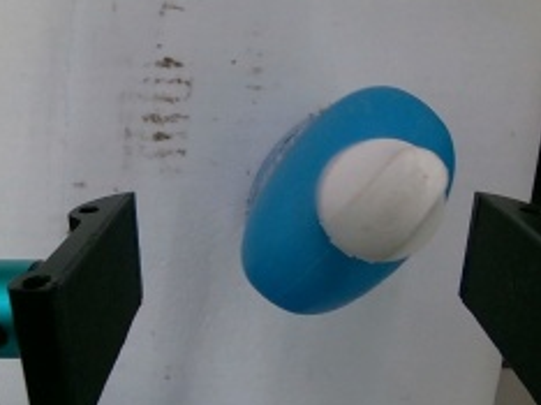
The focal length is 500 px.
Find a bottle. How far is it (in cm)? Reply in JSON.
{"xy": [347, 216], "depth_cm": 12.7}
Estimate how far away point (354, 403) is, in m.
0.335
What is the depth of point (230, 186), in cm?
31.9
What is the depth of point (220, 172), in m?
0.318
